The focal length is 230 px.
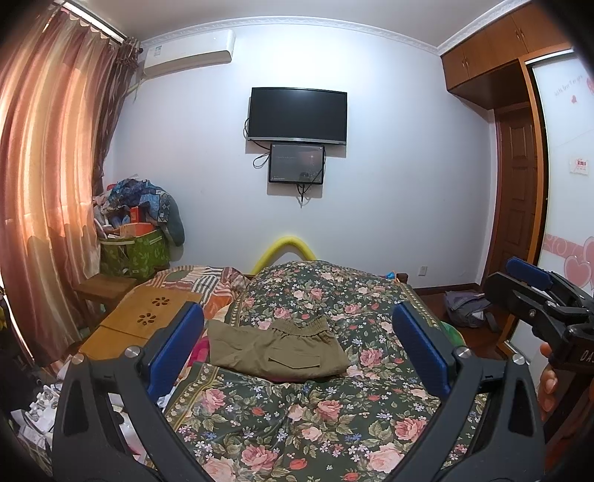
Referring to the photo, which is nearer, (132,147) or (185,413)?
(185,413)

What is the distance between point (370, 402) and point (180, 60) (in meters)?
2.314

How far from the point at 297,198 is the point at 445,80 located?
193.0cm

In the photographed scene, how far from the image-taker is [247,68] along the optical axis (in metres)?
1.435

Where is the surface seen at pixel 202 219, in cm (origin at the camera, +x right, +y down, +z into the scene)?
(-76.4, -15.3, 170.0)

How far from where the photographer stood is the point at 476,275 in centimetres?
197.9

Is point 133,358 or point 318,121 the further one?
point 318,121

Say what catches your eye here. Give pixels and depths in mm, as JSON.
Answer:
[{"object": "backpack", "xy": [468, 308], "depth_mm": 1321}, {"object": "TV", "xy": [297, 115], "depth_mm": 1489}, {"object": "wooden lap desk", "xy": [137, 323], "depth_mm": 621}, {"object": "floral bedspread", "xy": [297, 419], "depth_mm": 323}]

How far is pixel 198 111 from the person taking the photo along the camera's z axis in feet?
4.931

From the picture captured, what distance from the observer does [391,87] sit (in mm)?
1514

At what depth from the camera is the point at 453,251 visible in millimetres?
1897

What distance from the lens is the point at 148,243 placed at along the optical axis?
4.520ft

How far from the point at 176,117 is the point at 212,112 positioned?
0.330 metres

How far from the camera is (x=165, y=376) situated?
71mm

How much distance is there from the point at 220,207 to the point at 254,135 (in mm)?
607

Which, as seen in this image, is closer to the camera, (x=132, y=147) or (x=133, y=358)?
(x=133, y=358)

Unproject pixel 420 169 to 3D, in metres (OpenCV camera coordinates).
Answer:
(1.047, -0.592, 1.694)

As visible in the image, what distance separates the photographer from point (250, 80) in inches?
57.65
